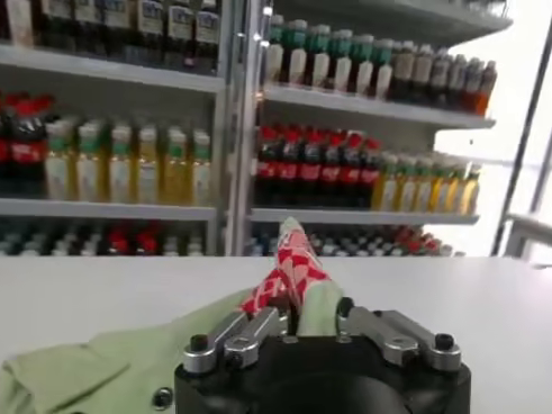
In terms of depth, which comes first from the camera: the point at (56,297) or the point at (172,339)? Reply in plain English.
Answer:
The point at (172,339) is closest.
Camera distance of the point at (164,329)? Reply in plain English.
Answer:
It's 34.8cm away.
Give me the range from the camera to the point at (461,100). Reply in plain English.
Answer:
Somewhere near 129.7cm.
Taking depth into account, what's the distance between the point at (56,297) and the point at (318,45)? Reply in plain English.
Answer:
Approximately 98.9cm.
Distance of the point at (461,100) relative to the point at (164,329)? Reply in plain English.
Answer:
131.3cm
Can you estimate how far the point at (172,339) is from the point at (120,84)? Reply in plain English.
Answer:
My estimate is 112.8cm.
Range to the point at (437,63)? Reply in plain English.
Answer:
Roughly 122.5cm.
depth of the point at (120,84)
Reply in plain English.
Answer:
124.3cm, roughly.
